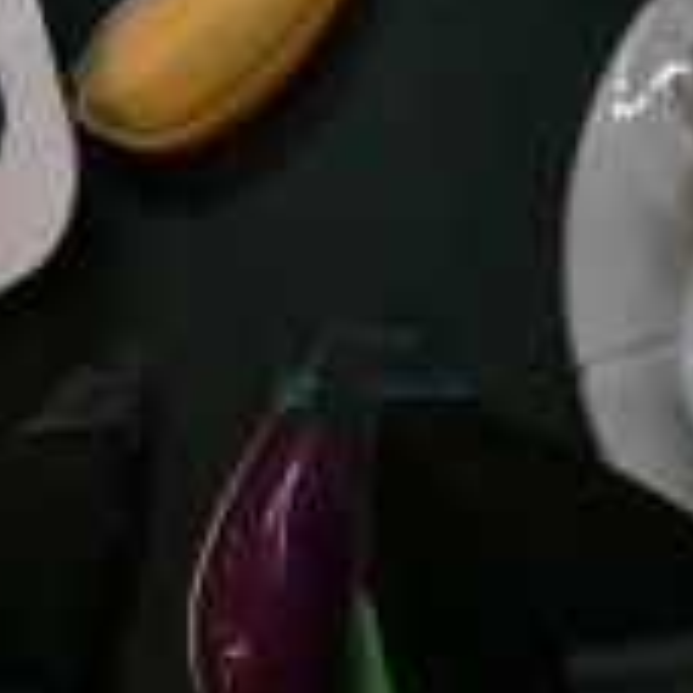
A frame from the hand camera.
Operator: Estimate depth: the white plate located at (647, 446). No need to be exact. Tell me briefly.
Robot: Close to 23 cm.
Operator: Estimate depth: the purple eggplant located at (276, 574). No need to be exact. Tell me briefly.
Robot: Close to 21 cm.
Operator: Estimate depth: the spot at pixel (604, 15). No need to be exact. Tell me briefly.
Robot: Close to 25 cm.
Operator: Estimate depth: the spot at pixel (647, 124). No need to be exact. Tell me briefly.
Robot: Close to 24 cm.
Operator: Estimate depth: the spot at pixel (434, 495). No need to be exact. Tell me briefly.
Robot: Close to 8 cm.
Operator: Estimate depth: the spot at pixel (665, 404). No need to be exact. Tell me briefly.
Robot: Close to 23 cm.
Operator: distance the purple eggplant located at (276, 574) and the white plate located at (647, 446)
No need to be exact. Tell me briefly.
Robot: Around 9 cm, point to point.
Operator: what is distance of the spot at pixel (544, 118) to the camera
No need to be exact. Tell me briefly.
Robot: Depth: 25 cm.
